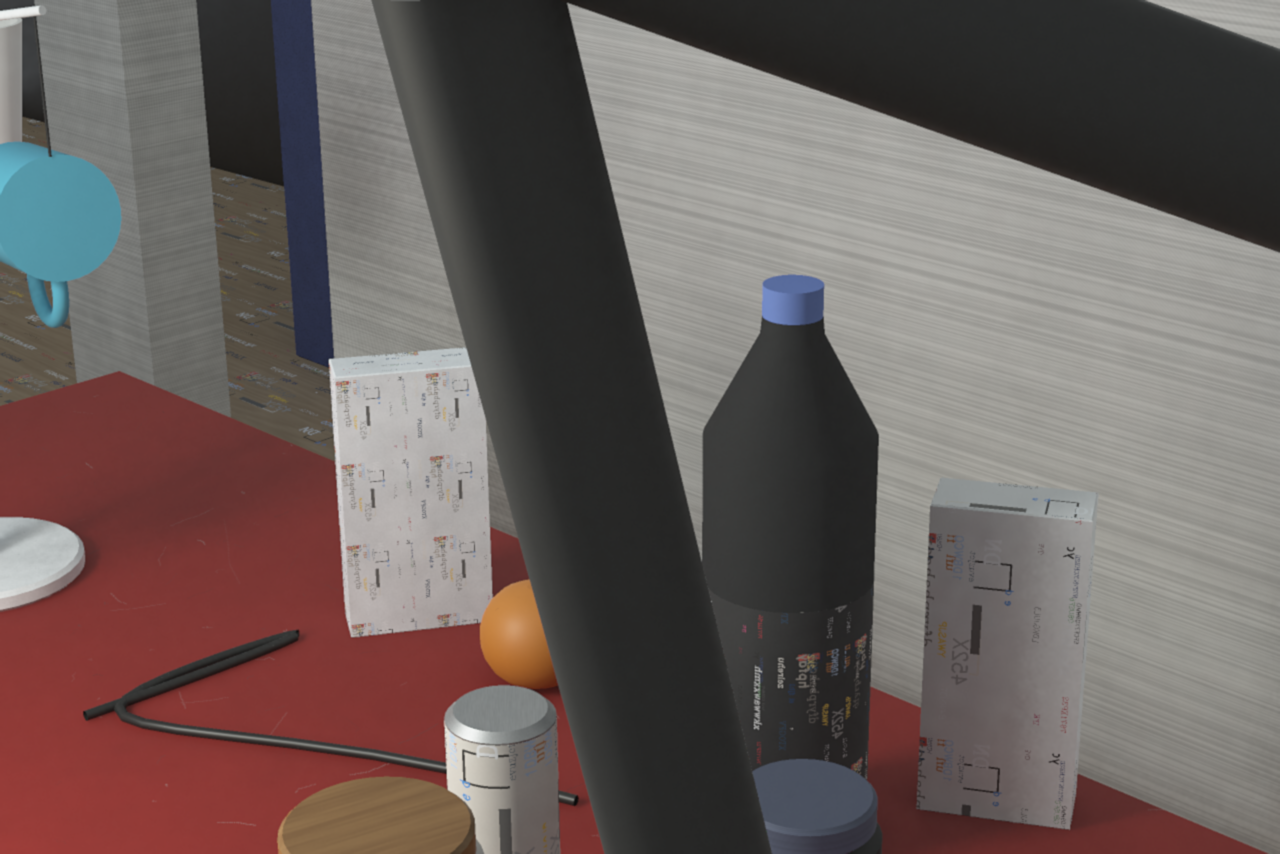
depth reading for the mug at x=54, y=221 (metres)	1.30
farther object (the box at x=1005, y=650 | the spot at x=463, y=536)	spot at x=463, y=536
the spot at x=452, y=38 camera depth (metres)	0.55
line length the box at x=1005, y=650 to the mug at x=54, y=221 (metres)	0.62
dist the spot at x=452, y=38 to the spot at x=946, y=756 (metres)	0.71
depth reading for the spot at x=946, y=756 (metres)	1.17
